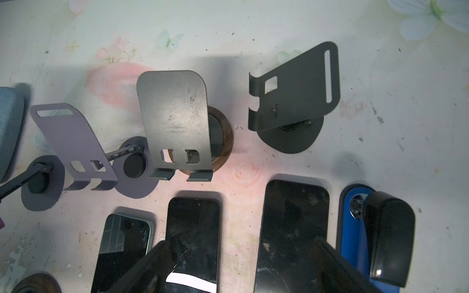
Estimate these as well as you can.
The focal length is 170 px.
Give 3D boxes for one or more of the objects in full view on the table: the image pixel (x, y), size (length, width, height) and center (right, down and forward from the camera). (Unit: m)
1. gray metal phone stand: [289, 118]; [0.086, 0.068, 0.088]; [0.059, -0.036, 0.177] m
2. gray metal phone stand: [173, 104]; [0.090, 0.068, 0.092]; [-0.054, -0.009, 0.190] m

